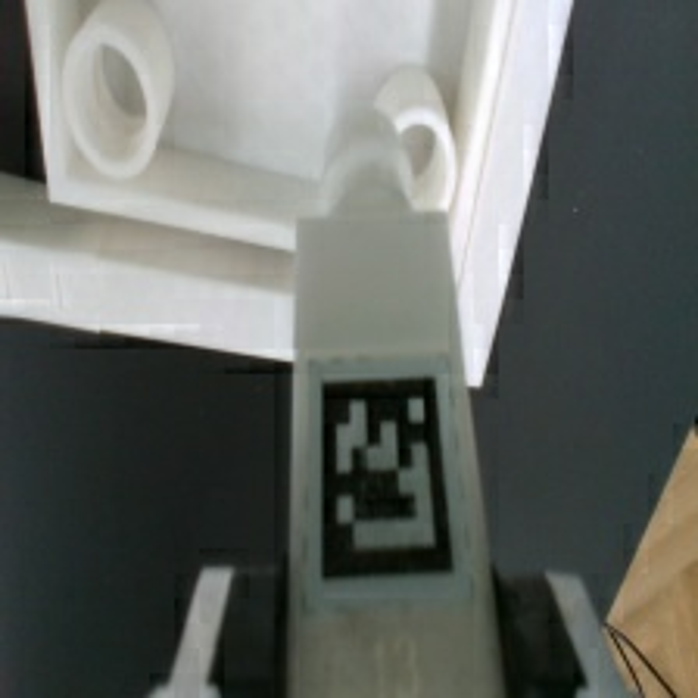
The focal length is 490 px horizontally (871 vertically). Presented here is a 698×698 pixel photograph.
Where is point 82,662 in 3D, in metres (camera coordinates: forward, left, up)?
(0.332, 0.183, -0.121)

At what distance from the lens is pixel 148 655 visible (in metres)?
0.334

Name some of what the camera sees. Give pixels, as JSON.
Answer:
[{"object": "held leg", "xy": [381, 437]}]

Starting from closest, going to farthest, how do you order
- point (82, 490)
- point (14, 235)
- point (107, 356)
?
1. point (14, 235)
2. point (107, 356)
3. point (82, 490)

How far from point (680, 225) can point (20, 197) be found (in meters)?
0.307

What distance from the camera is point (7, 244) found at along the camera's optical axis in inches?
7.67

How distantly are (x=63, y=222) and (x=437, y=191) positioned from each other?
156 millimetres

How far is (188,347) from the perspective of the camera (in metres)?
0.252

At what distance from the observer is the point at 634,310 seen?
262 mm

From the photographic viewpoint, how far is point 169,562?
305 mm

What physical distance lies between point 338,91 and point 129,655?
26.1cm

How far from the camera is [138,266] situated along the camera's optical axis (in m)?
0.203

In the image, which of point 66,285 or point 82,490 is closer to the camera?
point 66,285

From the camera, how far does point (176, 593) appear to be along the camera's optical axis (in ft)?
1.033

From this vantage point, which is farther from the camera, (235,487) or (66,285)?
(235,487)

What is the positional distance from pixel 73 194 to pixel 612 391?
27.4 centimetres

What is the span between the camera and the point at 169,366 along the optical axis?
256 millimetres

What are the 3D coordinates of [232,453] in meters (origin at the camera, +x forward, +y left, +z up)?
(0.279, 0.069, -0.035)
